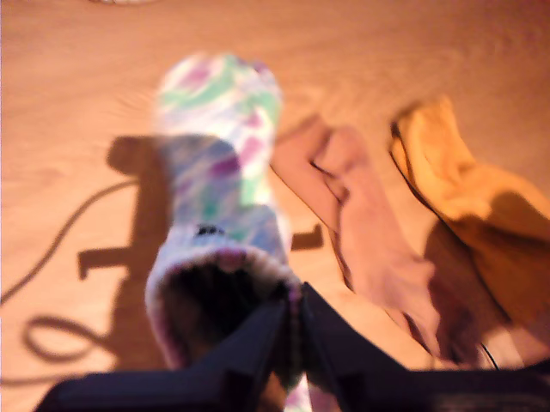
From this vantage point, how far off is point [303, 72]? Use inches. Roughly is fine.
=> 15in
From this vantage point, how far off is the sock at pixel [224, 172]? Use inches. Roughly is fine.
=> 12in
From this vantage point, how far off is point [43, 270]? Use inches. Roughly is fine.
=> 11in
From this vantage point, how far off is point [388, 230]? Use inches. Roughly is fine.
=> 14in
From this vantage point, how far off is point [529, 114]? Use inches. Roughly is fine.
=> 17in
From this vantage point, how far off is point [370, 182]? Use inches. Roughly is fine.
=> 15in
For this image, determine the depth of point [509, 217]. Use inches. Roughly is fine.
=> 15in
